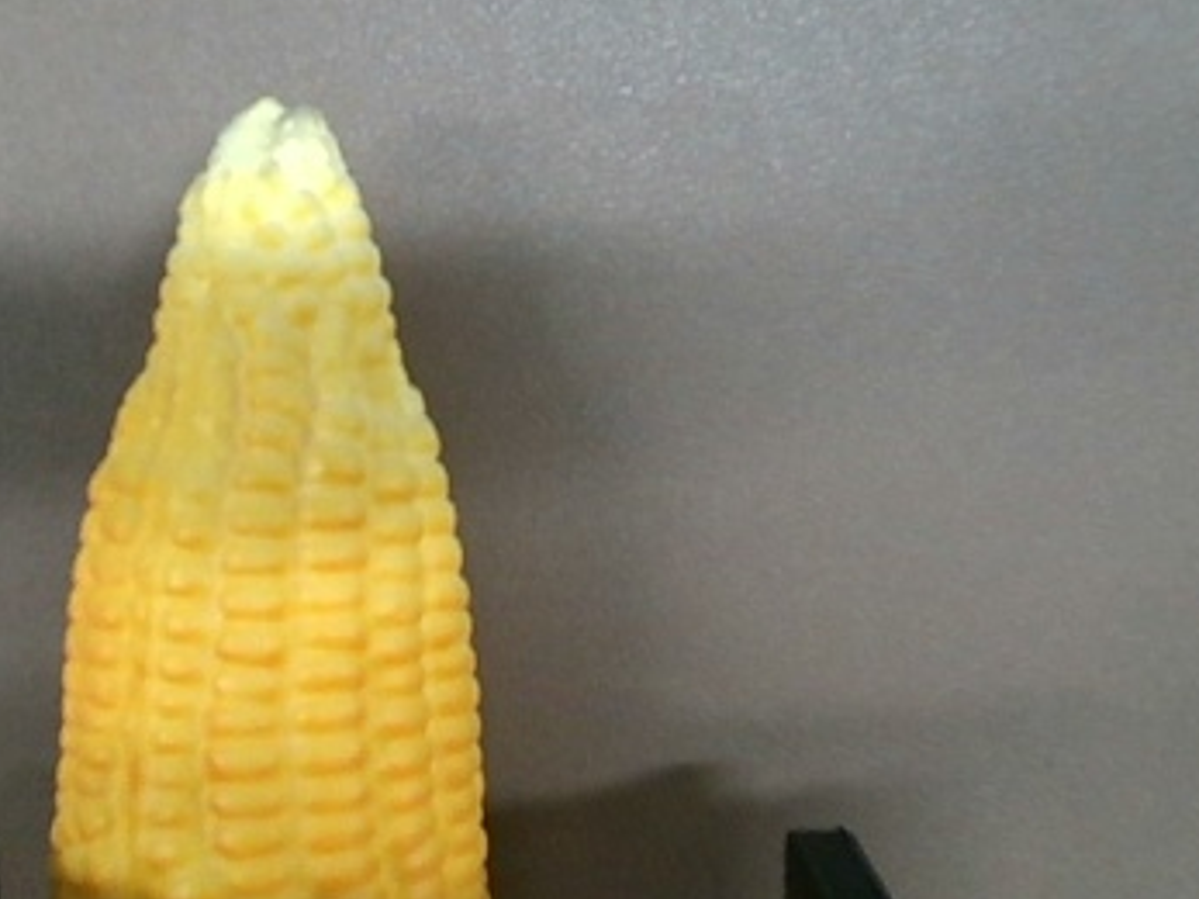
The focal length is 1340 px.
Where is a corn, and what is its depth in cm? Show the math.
Pixel: (274, 672)
Endpoints: (67, 644), (471, 644)
Apparent size = 471 − 67 = 404 px
Physical size ≈ 4.0 cm
Depth = focal length × physical size ÷ apparent size = 1340 × 4.0 ÷ 404 = 13.3 cm
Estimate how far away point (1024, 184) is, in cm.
15.6
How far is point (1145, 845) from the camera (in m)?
0.166
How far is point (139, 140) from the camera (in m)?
0.154
